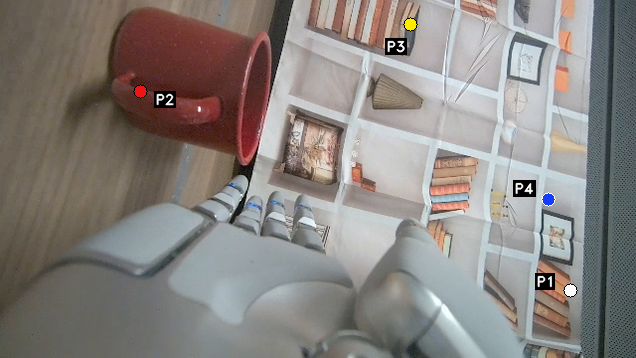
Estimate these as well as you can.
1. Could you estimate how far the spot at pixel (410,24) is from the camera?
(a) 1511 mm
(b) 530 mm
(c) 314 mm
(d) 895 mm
b
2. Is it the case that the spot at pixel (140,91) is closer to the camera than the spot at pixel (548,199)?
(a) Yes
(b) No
a
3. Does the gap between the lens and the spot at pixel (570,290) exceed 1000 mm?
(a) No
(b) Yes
a
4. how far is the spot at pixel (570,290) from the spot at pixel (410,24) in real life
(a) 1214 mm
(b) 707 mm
b
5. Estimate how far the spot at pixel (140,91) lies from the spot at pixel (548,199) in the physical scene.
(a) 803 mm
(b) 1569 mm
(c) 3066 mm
a
